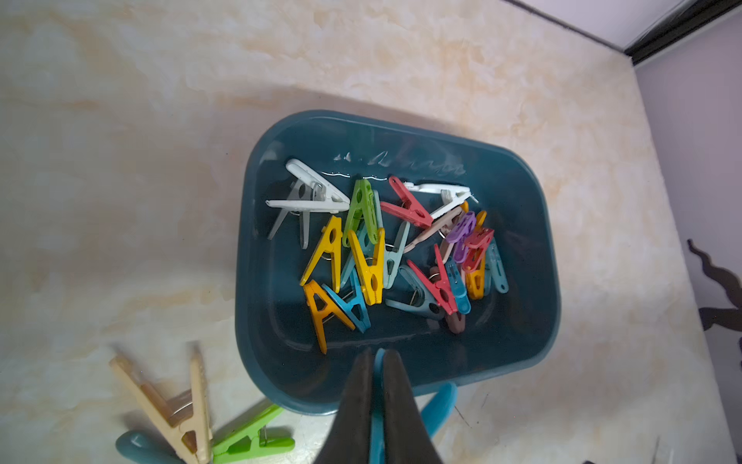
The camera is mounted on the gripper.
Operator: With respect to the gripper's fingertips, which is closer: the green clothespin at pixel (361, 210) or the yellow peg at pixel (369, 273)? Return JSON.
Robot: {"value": "yellow peg"}
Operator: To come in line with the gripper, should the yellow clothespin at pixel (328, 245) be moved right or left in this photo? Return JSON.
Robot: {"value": "right"}
